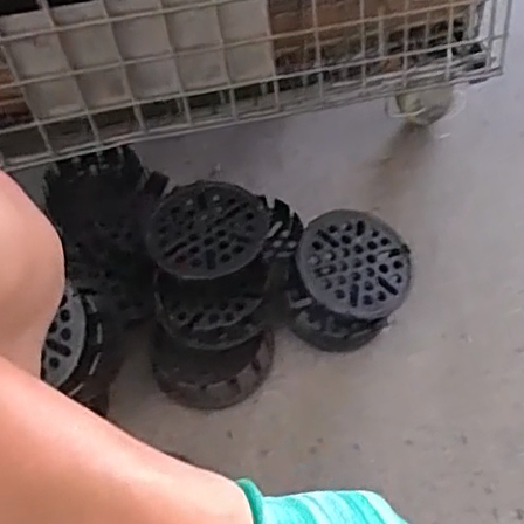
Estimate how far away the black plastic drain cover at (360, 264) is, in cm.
81.7
